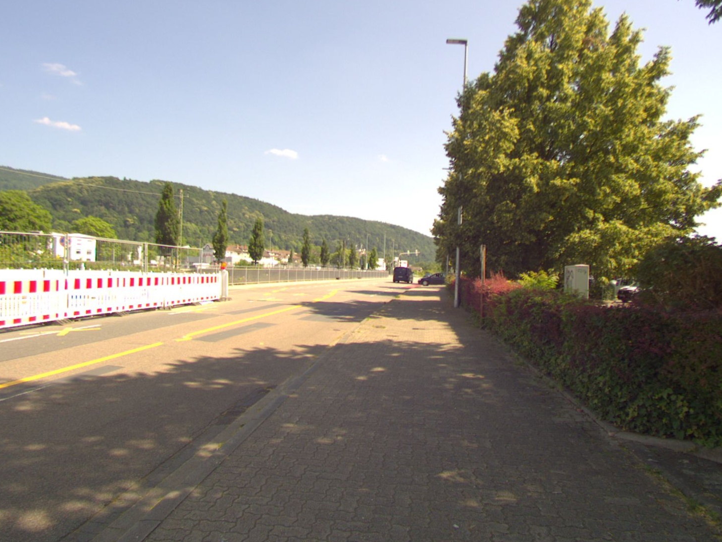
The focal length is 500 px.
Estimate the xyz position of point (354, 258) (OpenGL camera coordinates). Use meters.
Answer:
(-1.04, 1.90, -77.85)

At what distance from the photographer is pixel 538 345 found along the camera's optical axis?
7670 mm

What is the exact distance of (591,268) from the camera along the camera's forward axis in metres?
12.1

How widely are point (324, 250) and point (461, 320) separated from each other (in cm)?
5008

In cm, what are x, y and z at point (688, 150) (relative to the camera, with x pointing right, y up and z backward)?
(1086, 388, -1678)

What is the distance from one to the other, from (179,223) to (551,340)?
2692 centimetres

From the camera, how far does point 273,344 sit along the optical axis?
984 centimetres

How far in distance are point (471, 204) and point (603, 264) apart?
179 inches

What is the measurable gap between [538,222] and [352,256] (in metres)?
64.0

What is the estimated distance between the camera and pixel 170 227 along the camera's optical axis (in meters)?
29.2

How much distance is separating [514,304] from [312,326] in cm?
590

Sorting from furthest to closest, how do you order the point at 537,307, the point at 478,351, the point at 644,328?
the point at 478,351
the point at 537,307
the point at 644,328

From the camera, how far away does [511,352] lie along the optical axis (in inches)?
354

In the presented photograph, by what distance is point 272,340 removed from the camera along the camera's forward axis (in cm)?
1025

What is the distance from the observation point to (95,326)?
11036 millimetres

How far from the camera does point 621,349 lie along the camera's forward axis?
4585mm

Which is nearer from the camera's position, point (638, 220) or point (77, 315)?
point (77, 315)

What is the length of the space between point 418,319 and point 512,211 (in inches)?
200

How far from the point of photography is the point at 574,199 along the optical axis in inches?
568

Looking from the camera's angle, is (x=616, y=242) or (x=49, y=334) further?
(x=616, y=242)

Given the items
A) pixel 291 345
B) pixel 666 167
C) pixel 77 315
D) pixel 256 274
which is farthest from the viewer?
pixel 256 274

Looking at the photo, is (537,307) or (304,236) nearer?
(537,307)

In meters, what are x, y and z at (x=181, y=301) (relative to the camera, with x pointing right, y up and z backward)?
(-5.86, -0.95, -16.01)
